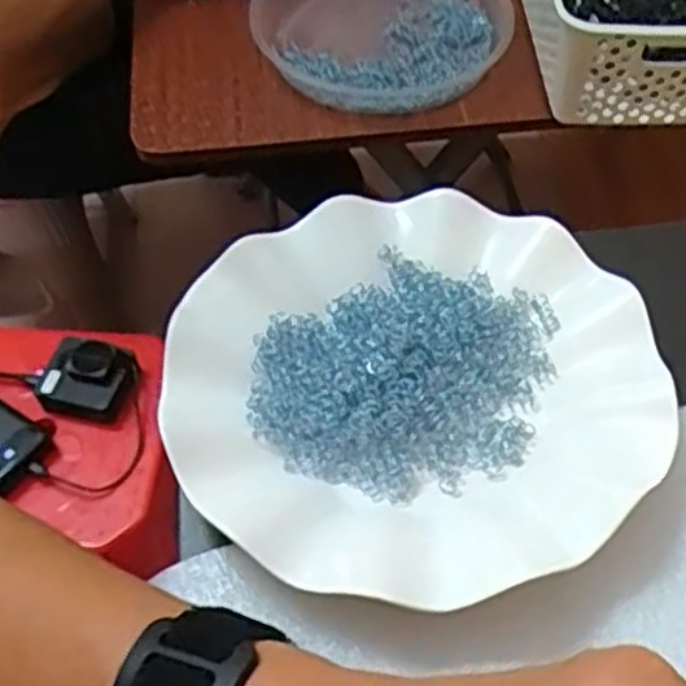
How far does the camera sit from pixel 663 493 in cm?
29.7

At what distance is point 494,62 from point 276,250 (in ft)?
1.591

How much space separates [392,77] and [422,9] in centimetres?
11.6

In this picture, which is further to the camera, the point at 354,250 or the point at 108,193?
the point at 108,193

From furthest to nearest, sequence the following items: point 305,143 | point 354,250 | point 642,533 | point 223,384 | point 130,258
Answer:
1. point 130,258
2. point 305,143
3. point 354,250
4. point 223,384
5. point 642,533

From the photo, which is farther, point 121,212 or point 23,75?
point 121,212

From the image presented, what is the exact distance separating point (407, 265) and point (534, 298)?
56mm

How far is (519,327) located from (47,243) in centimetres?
87.6

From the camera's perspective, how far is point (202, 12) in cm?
83.3

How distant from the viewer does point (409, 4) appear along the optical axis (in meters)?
0.840

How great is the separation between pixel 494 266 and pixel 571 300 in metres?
0.037

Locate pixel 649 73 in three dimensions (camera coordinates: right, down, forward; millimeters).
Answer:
(250, -220, 699)

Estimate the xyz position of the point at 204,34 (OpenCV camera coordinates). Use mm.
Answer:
(-125, -280, 804)

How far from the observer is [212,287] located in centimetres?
36.8

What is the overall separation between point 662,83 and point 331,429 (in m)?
0.525

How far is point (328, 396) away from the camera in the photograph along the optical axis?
33.4 cm

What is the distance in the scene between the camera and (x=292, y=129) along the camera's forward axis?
30.05 inches

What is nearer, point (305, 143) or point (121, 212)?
point (305, 143)

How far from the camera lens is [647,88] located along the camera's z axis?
2.335 ft

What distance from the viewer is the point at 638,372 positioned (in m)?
0.326

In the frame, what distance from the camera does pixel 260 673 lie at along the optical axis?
9.05 inches

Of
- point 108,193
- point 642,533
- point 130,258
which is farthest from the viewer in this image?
point 130,258

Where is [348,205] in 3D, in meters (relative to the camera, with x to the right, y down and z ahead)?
(0.002, -0.061, 0.391)
